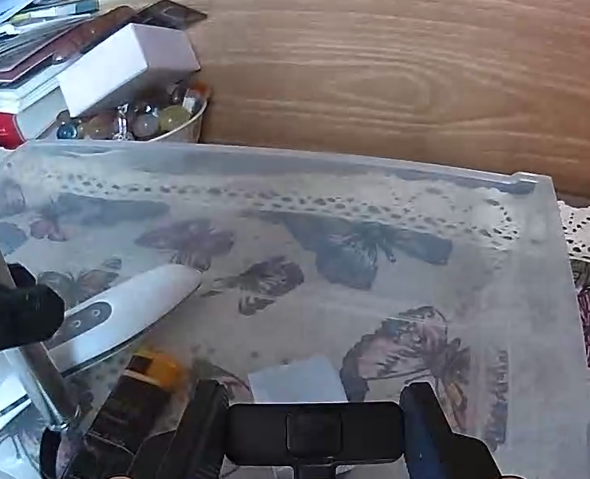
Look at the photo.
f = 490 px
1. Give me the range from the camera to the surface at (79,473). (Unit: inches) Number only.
6.0
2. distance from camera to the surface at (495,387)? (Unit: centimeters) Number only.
18.4
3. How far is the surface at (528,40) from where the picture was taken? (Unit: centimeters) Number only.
26.3
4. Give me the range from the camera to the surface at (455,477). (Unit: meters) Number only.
0.076
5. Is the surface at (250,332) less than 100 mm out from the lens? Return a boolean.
False
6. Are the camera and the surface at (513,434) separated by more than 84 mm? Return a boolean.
True
